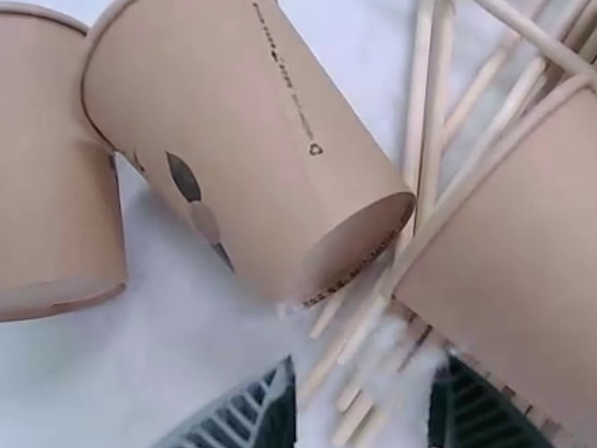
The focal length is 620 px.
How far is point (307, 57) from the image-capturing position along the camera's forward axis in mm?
180

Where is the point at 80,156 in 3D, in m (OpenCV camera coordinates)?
(-0.068, -0.021, 0.201)

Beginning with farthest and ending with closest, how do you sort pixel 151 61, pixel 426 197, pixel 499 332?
pixel 426 197, pixel 151 61, pixel 499 332

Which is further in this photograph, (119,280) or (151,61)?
(119,280)

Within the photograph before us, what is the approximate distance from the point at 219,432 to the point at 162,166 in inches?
3.52

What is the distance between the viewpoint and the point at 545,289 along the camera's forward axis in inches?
5.03

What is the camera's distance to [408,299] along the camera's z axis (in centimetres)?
14.9

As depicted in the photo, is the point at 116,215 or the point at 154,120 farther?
the point at 116,215

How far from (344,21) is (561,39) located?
0.253 ft

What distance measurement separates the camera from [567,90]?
0.430 ft

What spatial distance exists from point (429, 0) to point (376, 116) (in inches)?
1.79

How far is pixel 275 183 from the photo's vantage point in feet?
0.522

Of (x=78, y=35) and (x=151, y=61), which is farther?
(x=78, y=35)

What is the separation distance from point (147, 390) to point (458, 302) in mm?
125

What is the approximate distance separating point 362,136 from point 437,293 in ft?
0.178

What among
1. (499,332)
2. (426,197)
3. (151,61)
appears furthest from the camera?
(426,197)

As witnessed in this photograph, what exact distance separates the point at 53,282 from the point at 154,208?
5.7 cm

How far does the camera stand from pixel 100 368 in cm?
22.5

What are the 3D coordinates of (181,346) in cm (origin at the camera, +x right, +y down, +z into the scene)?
(-4.1, 4.3, 21.8)

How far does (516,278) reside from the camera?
12.9 cm

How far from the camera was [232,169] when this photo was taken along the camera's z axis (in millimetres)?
162

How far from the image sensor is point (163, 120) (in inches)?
6.68

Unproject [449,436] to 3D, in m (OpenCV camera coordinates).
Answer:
(0.025, 0.036, 0.102)
